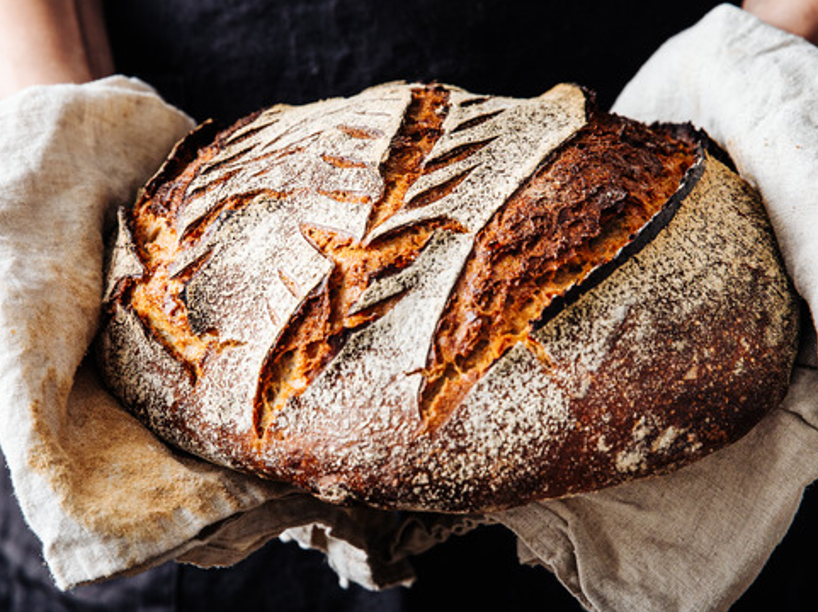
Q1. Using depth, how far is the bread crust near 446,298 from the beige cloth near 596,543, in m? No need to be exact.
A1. It comes to 0.14 m.

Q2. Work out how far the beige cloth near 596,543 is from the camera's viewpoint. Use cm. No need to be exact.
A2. 55 cm, roughly.

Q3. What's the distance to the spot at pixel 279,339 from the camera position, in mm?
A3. I'd estimate 499 mm.

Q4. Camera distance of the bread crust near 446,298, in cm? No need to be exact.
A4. The bread crust near 446,298 sits about 49 cm away.

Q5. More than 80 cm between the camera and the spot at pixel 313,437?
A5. no

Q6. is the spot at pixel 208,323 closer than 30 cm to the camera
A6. no

